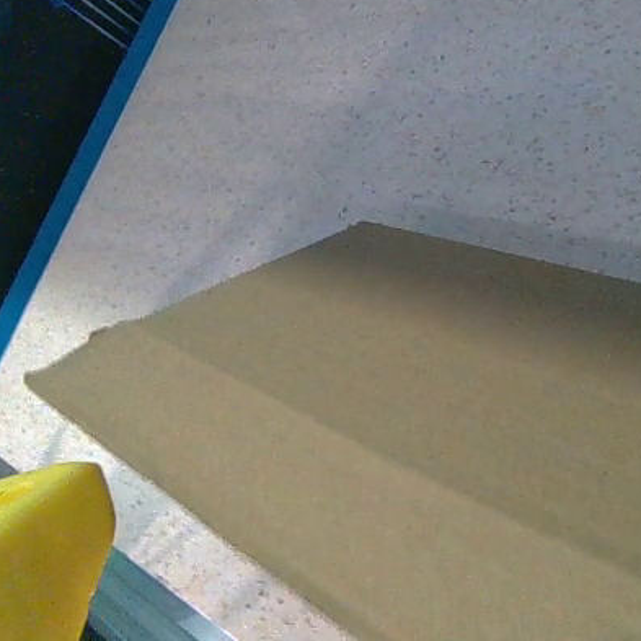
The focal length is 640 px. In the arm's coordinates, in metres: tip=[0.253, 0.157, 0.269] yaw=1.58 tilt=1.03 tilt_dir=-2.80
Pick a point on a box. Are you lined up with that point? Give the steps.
Box: pixel (447, 413)
Where the gripper would land, going straight down: (599, 533)
Offset right in the image ≈ -0.052 m
Offset up in the image ≈ 0.040 m
Image right, in the arm's axes = (cos(yaw), sin(yaw)) = (cos(1.58), sin(1.58)) = (-0.009, 1.000)
Image up, in the arm's axes = (-sin(yaw), cos(yaw)) = (-1.000, -0.009)
Move = offset right * image right + offset up * image up = -0.052 * (-0.009, 1.000) + 0.040 * (-1.000, -0.009) = (-0.040, -0.052) m
Target = tip + move = (0.253, 0.157) + (-0.040, -0.052) = (0.213, 0.105) m
Length of the move = sqrt((-0.040)^2 + (-0.052)^2) = 0.066 m
Lined up (within 0.02 m)? 0.066 >= 0.02, so no
